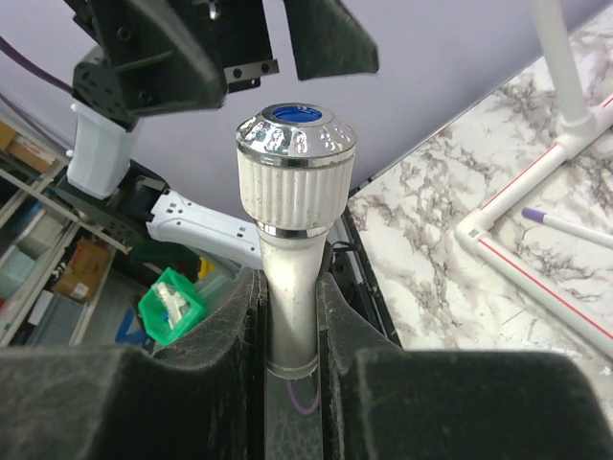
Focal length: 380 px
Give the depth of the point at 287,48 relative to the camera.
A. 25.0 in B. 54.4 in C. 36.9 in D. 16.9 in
A
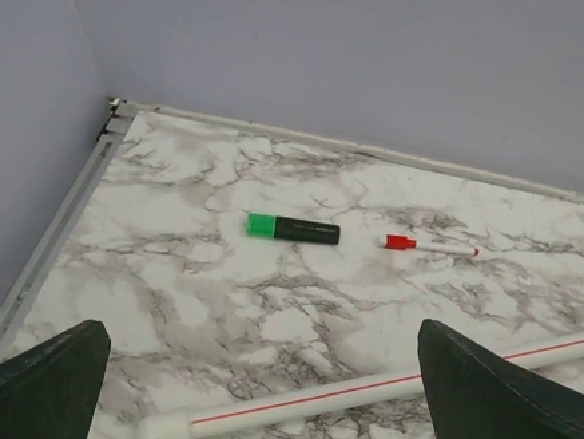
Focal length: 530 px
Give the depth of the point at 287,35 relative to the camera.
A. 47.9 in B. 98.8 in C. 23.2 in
C
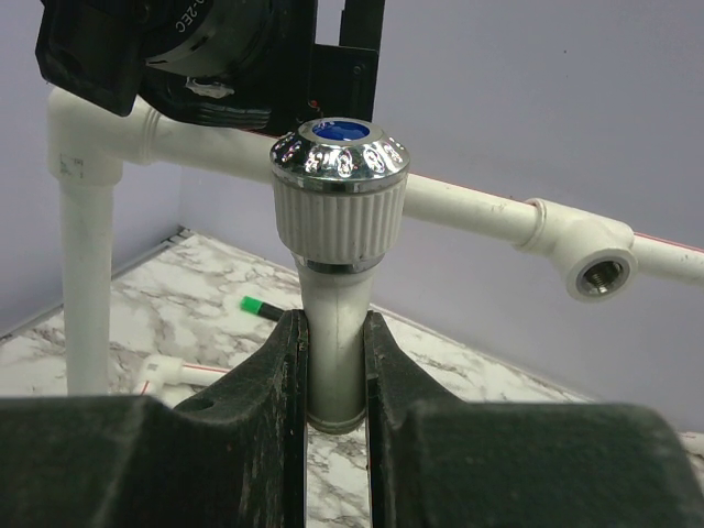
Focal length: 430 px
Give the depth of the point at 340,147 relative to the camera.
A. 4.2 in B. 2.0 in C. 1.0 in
A
